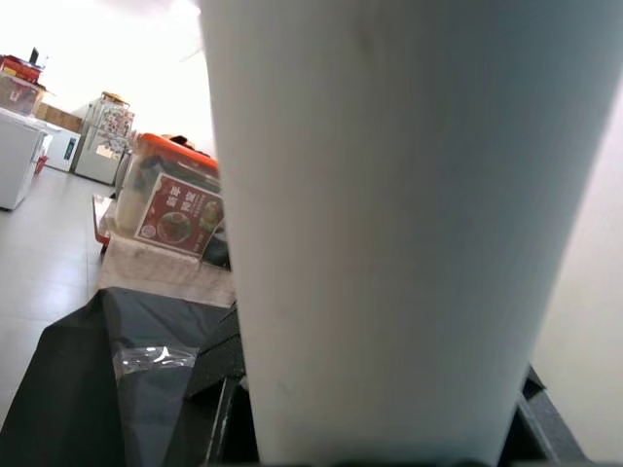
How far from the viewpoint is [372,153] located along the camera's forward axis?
4.0cm

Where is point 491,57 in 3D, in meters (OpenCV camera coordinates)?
(0.017, -0.017, 0.037)

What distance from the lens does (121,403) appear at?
1.368ft

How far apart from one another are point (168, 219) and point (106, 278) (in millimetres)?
218

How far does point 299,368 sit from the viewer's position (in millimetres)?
52

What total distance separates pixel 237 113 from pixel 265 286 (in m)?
0.022

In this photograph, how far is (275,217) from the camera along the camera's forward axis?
0.152ft

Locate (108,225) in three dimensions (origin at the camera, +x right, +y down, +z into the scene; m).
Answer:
(-0.561, -0.019, 1.076)

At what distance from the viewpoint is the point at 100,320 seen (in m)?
0.639

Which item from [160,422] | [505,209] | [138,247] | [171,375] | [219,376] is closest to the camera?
[505,209]

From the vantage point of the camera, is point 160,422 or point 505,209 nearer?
point 505,209

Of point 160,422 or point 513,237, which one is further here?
point 160,422

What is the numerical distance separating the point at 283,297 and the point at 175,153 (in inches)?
43.29

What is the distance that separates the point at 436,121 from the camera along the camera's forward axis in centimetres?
3.9

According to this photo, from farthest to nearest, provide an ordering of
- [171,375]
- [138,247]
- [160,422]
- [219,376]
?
[138,247]
[171,375]
[160,422]
[219,376]

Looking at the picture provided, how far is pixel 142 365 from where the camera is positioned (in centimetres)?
48.5

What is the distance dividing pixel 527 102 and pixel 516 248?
0.054ft

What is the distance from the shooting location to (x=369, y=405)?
0.053 m

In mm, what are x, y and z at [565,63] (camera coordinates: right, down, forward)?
(25, -17, 38)

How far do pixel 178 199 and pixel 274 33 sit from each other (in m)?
1.109

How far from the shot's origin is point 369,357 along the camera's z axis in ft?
0.164

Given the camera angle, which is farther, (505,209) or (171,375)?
(171,375)
